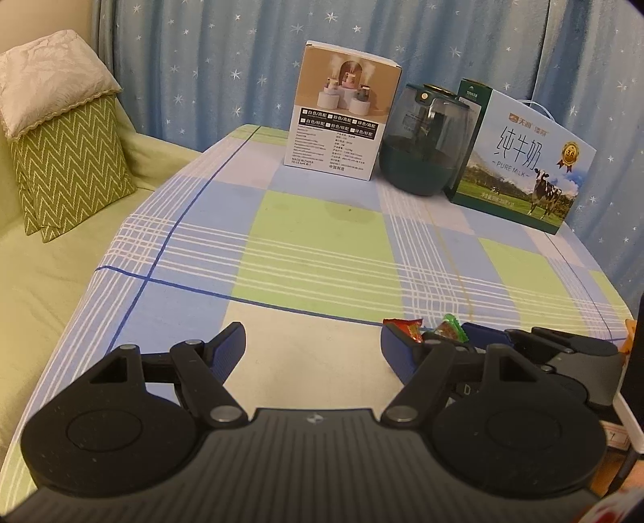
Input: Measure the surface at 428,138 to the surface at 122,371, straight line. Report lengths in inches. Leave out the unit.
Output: 17.1
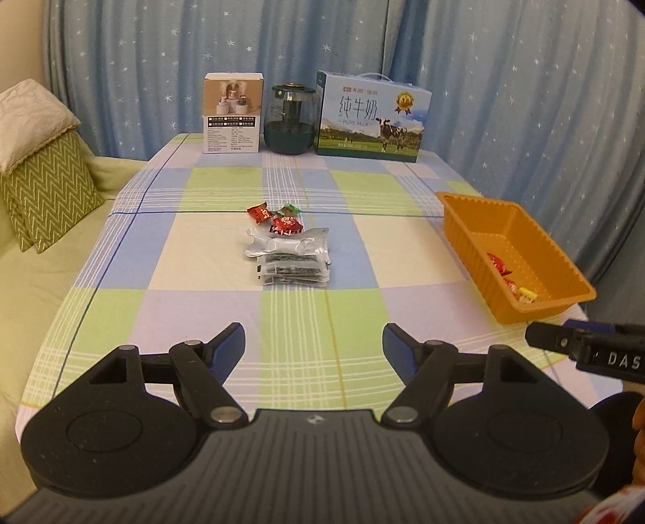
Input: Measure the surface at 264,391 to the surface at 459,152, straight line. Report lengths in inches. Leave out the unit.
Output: 37.7
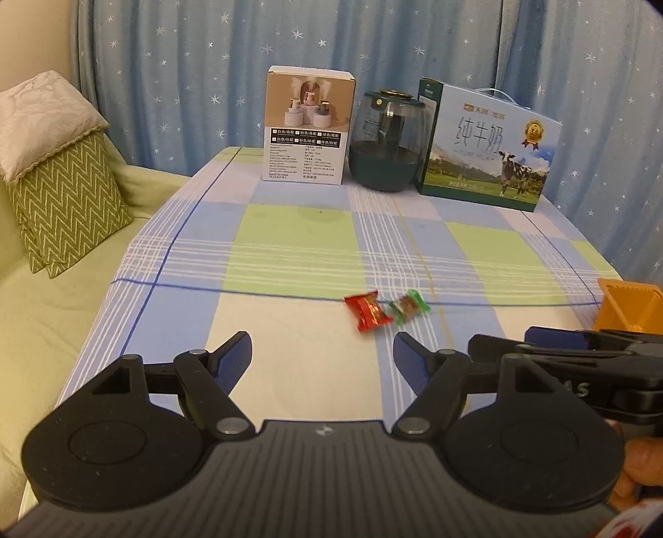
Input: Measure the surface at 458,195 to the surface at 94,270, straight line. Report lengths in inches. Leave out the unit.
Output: 37.6
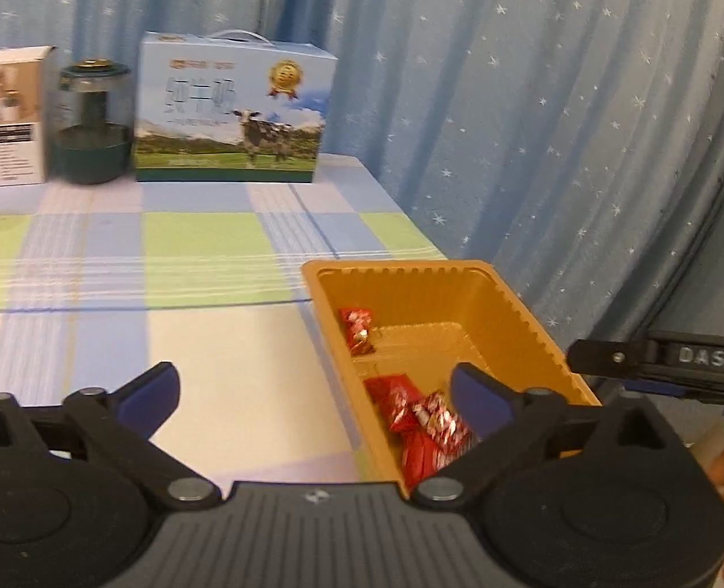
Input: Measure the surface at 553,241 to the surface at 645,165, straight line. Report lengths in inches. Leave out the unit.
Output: 13.0
